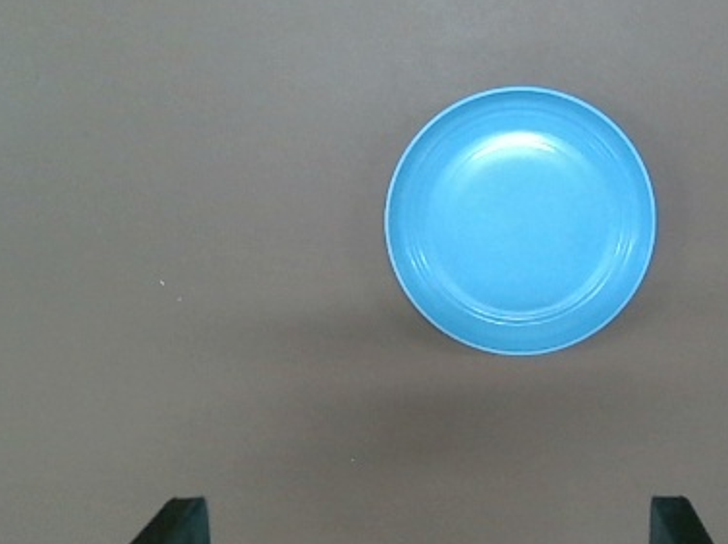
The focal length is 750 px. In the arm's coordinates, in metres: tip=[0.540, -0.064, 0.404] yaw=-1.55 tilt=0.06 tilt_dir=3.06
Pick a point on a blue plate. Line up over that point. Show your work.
Blue plate: at (522, 218)
Going straight down, the gripper lands at: (468, 235)
Gap right in the picture ≈ 0.040 m
Gap up in the picture ≈ 0.011 m
Picture right, in the arm's axes = (cos(yaw), sin(yaw)) = (cos(-1.55), sin(-1.55)) = (0.021, -1.000)
Picture up, in the arm's axes = (-sin(yaw), cos(yaw)) = (1.000, 0.021)
Move = gap right * picture right + gap up * picture up = 0.040 * (0.021, -1.000) + 0.011 * (1.000, 0.021) = (0.012, -0.040) m
Goal = tip + move = (0.540, -0.064) + (0.012, -0.040) = (0.552, -0.104) m
Distance to move = sqrt(0.012^2 + (-0.040)^2) = 0.042 m
Lined up before moving (within 0.02 m)? 0.042 >= 0.02, so no
